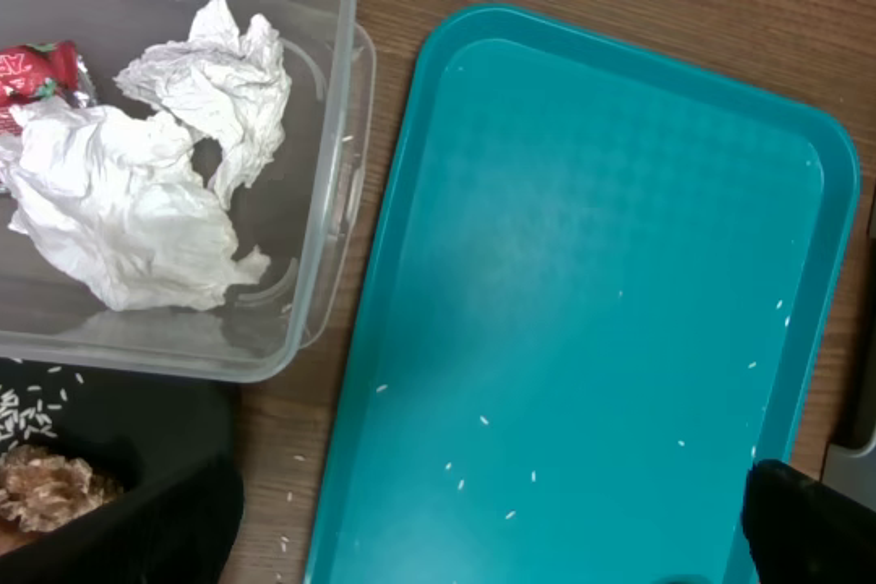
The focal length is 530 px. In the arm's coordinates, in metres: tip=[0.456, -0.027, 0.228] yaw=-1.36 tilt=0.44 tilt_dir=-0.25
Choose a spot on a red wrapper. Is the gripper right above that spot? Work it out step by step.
Red wrapper: at (26, 73)
Where the gripper would land: (415, 323)
Offset right in the image: about -0.182 m
Offset up in the image: about 0.124 m
Image right, in the arm's axes = (cos(yaw), sin(yaw)) = (cos(-1.36), sin(-1.36)) = (0.209, -0.978)
Image up, in the arm's axes = (-sin(yaw), cos(yaw)) = (0.978, 0.209)
Move = offset right * image right + offset up * image up = -0.182 * (0.209, -0.978) + 0.124 * (0.978, 0.209) = (0.083, 0.204) m
New position = tip + move = (0.456, -0.027) + (0.083, 0.204) = (0.539, 0.177) m
Distance to move = sqrt(0.083^2 + 0.204^2) = 0.220 m
Lined up (within 0.02 m)? 0.220 >= 0.02, so no
